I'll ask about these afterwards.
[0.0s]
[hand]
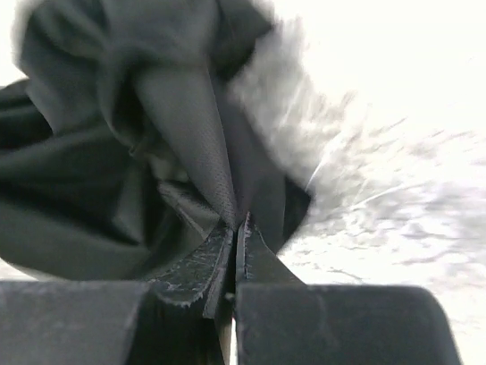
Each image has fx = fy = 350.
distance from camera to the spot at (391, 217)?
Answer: I'd estimate 24.6 centimetres.
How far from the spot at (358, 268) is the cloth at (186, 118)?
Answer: roughly 16.7 centimetres
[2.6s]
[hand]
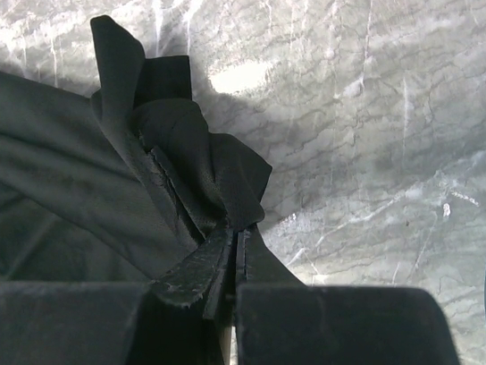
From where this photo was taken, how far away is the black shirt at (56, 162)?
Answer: Estimated at 24.2 centimetres.
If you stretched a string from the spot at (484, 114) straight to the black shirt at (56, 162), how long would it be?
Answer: Straight line: 25.9 centimetres.
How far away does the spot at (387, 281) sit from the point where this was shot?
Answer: It's roughly 20.8 centimetres from the lens.
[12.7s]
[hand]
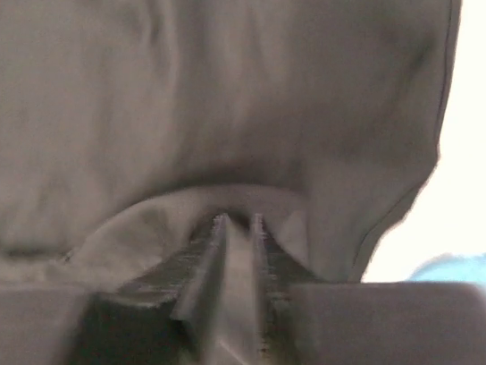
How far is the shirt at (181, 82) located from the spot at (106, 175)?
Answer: Roughly 7.2 centimetres in a straight line.
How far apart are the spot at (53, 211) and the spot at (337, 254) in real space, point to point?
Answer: ~19.2 centimetres
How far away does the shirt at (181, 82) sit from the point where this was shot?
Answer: 19.3 centimetres, roughly.
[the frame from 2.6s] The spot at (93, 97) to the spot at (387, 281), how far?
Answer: It's about 20.5 centimetres.
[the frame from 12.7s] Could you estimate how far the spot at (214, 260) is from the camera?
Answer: 13.6 centimetres or so.
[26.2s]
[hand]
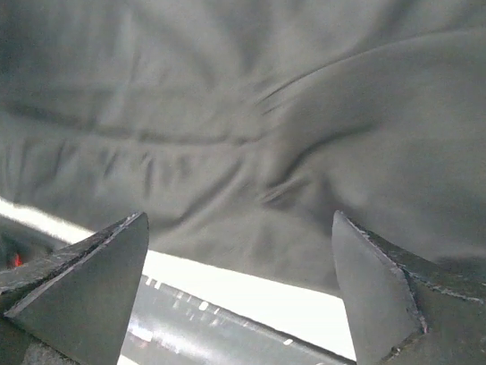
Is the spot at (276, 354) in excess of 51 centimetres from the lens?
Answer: no
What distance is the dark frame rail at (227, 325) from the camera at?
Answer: Estimated at 29.2 centimetres.
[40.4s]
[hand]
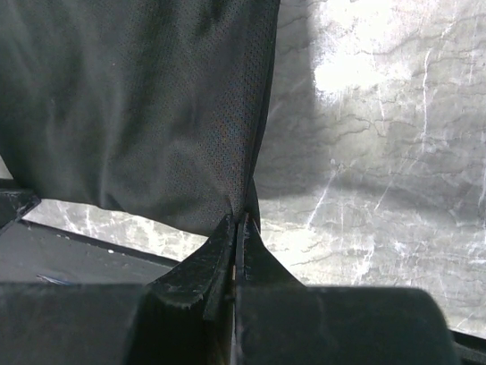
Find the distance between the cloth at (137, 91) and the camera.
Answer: Its depth is about 18.4 centimetres.
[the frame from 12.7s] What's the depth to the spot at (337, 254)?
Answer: Around 25.3 centimetres.
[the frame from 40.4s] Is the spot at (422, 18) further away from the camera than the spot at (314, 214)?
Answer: no
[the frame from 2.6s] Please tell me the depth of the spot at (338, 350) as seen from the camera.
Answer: The camera is 3.0 centimetres from the spot at (338, 350).
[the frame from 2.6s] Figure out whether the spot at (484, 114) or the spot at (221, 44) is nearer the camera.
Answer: The closer one is the spot at (484, 114).
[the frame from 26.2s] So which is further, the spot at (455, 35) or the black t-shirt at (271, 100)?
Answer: the black t-shirt at (271, 100)
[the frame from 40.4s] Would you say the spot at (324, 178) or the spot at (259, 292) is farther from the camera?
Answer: The spot at (324, 178) is more distant.
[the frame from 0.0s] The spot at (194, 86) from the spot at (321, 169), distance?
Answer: Around 11.2 centimetres, point to point.
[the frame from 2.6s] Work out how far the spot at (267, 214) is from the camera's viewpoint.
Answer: The spot at (267, 214) sits about 21.8 centimetres away.
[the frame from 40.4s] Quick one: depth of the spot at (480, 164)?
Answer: Close to 13.2 centimetres.
